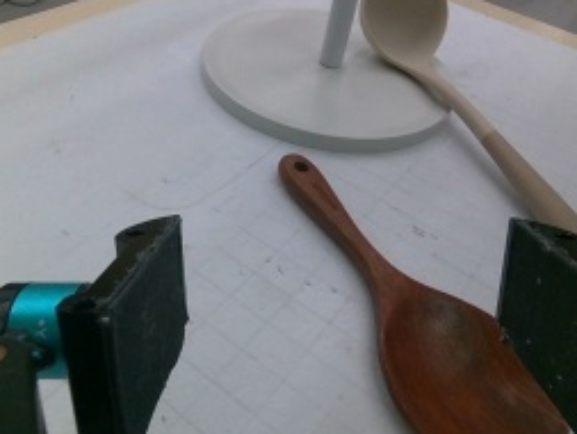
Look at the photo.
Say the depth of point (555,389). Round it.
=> 0.09 metres.
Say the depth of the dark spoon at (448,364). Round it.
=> 0.23 metres.
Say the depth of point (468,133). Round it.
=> 0.38 metres.
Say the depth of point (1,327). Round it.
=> 0.07 metres.
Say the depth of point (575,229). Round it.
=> 0.29 metres.
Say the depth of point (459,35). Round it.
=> 0.52 metres.
